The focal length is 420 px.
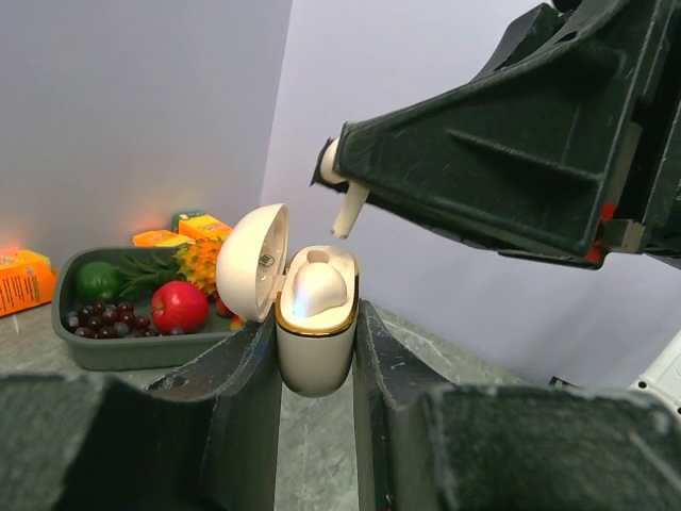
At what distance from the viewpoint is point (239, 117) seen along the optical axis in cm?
84.6

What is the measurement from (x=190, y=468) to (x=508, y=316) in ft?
2.525

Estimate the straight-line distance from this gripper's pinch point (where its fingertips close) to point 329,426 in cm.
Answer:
42.9

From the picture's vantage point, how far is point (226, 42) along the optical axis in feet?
2.449

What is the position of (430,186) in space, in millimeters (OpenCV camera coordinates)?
(27, -21, 121)

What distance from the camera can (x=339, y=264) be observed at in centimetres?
12.9

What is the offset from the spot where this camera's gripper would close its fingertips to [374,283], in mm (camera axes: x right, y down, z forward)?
(79, 36, 731)

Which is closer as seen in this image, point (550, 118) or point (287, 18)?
point (550, 118)

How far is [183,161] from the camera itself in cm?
79.4

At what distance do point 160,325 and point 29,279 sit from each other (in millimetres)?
199

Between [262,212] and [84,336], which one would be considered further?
[84,336]

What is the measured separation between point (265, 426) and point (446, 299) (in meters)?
0.743

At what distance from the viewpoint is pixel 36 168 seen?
0.601 meters

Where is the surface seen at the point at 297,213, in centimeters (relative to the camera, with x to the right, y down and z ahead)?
(-9.4, -10.1, 94.3)

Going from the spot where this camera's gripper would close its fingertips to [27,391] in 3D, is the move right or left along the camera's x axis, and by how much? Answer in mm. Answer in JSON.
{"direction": "left", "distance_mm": 20}

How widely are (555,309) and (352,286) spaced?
0.691 metres

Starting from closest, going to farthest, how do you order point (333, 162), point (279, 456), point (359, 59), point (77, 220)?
1. point (333, 162)
2. point (279, 456)
3. point (77, 220)
4. point (359, 59)

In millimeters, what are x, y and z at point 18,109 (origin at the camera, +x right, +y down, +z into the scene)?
(-428, -199, 551)

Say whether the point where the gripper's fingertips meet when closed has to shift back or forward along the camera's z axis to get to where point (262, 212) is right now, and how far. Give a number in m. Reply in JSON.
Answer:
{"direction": "back", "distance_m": 0.025}

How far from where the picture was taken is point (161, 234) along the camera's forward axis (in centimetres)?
80.7

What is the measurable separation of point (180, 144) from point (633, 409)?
0.835 meters

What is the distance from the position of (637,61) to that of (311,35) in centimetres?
80.3

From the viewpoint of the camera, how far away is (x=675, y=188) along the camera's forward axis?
127 mm

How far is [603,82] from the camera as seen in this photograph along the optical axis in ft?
0.412

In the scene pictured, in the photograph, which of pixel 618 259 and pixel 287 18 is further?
pixel 287 18

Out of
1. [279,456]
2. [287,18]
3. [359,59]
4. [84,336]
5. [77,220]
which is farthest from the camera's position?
[287,18]

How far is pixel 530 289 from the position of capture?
71.7 centimetres
